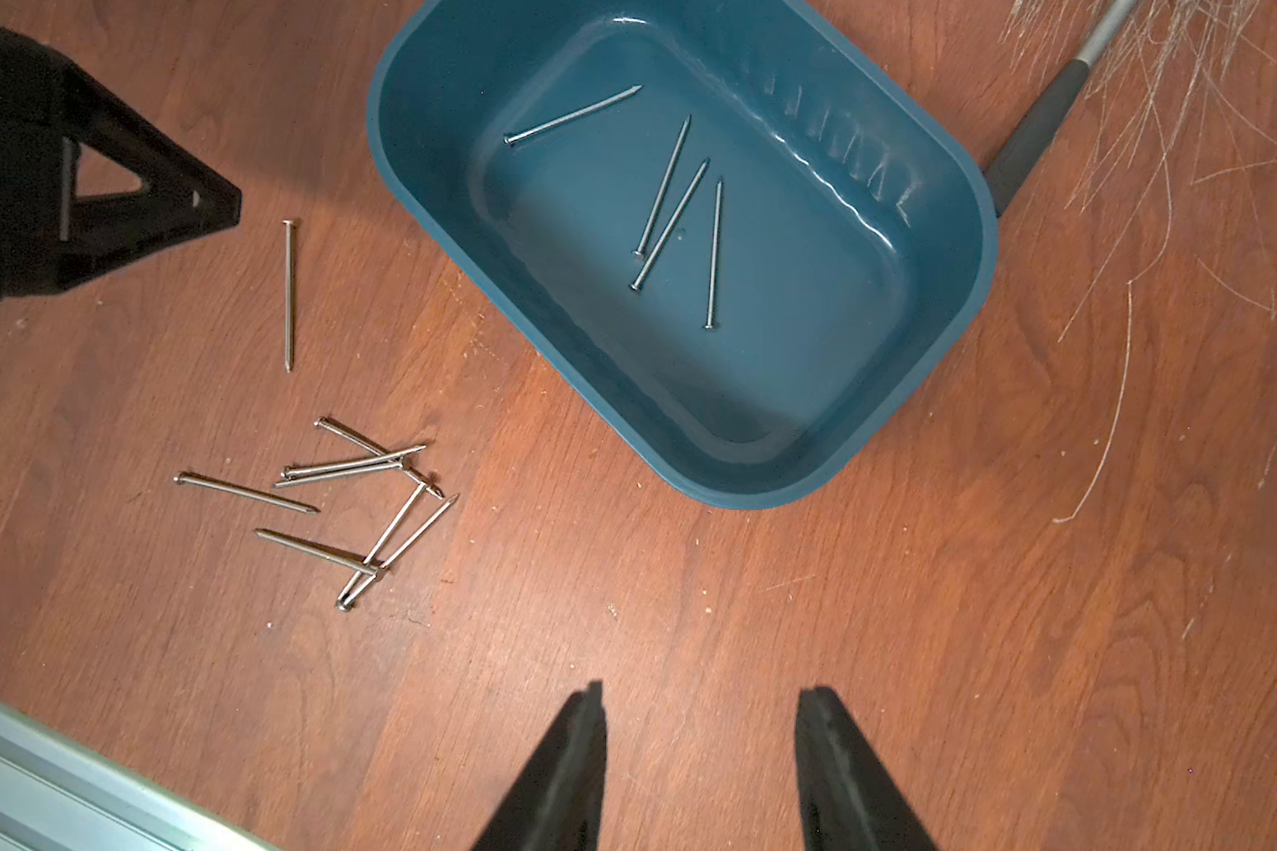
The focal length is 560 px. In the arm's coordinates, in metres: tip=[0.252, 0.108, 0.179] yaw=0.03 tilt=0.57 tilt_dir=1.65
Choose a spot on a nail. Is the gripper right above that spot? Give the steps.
Nail: pixel (514, 138)
Spot straight below the gripper: (725, 568)
Offset right in the image ≈ -0.107 m
Offset up in the image ≈ 0.198 m
Image right, in the arm's axes = (cos(yaw), sin(yaw)) = (cos(0.03), sin(0.03)) = (1.000, 0.030)
Image up, in the arm's axes = (-sin(yaw), cos(yaw)) = (-0.030, 1.000)
Move = offset right × image right + offset up × image up = -0.107 × (1.000, 0.030) + 0.198 × (-0.030, 1.000) = (-0.113, 0.195) m
New position = tip + move = (0.252, 0.108) + (-0.113, 0.195) = (0.139, 0.303) m
Distance to move = √((-0.113)² + 0.195²) = 0.225 m
Lined up (within 0.02 m)? 0.225 ≥ 0.02, so no
